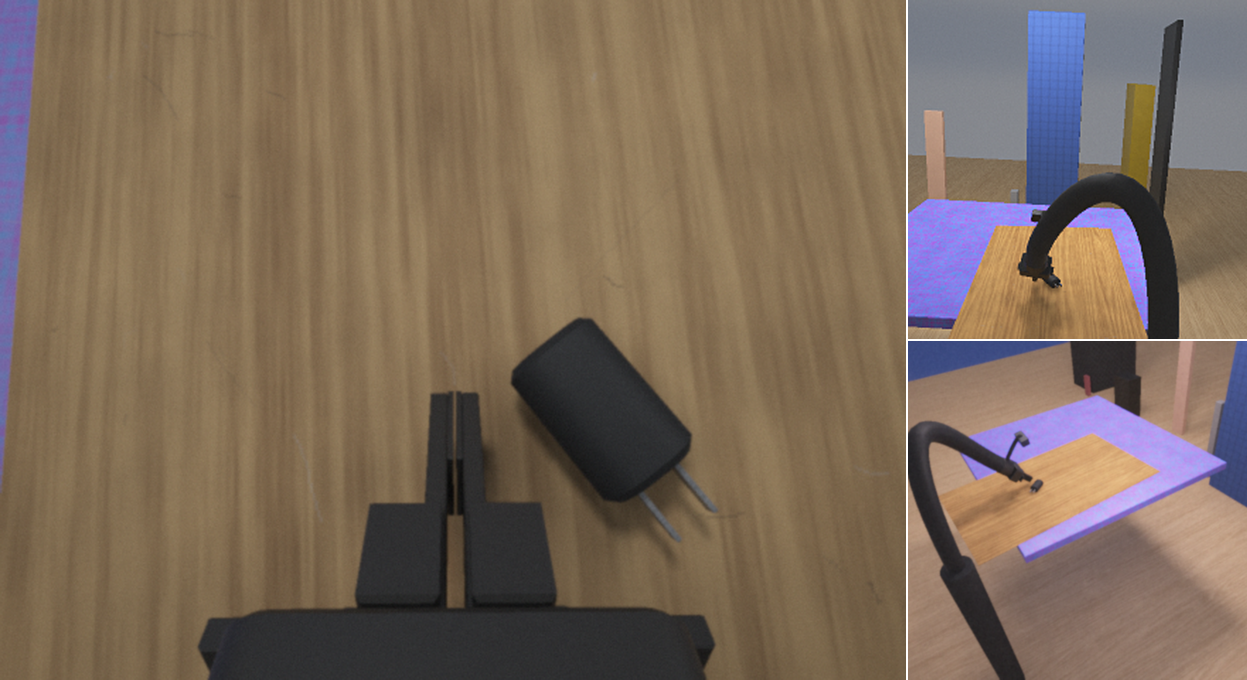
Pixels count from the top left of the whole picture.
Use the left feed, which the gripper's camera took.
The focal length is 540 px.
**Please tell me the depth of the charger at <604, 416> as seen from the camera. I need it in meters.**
It's about 0.14 meters away.

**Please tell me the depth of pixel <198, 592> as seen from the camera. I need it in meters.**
It's about 0.17 meters away.

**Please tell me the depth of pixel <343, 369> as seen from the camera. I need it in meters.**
It's about 0.18 meters away.

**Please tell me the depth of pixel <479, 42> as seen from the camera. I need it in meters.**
It's about 0.19 meters away.

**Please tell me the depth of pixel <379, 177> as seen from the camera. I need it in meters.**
It's about 0.19 meters away.

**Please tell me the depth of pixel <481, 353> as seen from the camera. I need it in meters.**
It's about 0.18 meters away.

